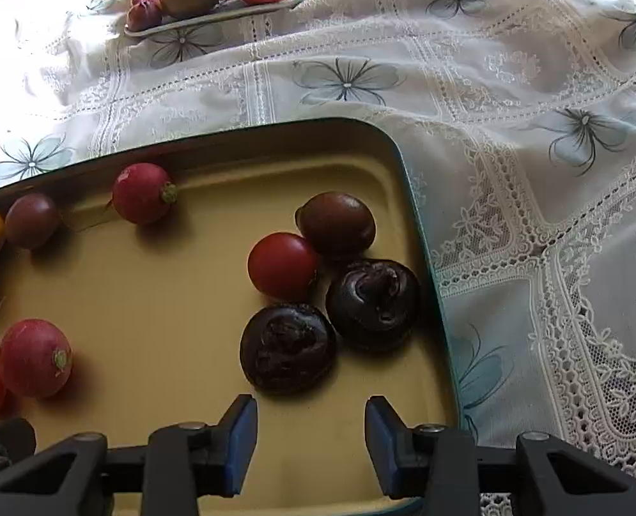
- which of the spot at (444,356) and the spot at (535,94) does the camera see from farther away
= spot at (535,94)
- From this vantage point, how far off is the spot at (206,420) (cm)? Number only.
= 21.1
- The spot at (140,274) vs the spot at (505,377), which is nearer the lens?
= spot at (505,377)
- The spot at (276,161) further away than the spot at (457,444)?
= Yes.
- Distance of the spot at (206,420) relative to the spot at (140,274) (cm)? Number only.
= 9.6
